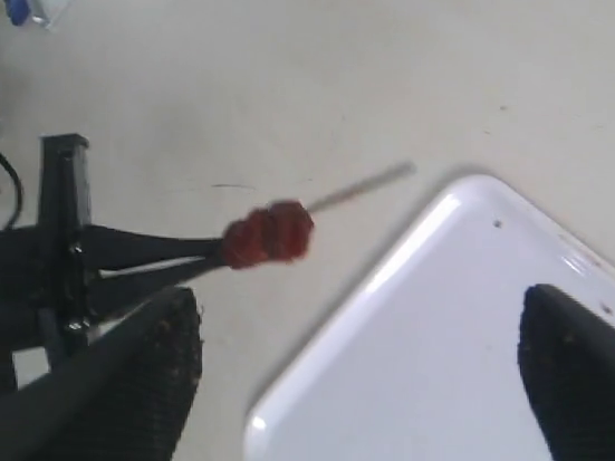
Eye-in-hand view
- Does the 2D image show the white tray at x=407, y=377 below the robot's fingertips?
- yes
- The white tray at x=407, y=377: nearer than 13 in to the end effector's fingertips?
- yes
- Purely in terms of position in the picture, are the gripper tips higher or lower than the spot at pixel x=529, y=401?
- higher
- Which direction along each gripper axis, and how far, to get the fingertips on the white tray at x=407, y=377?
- right: 1.3 in, then down: 6.5 in, then forward: 6.9 in
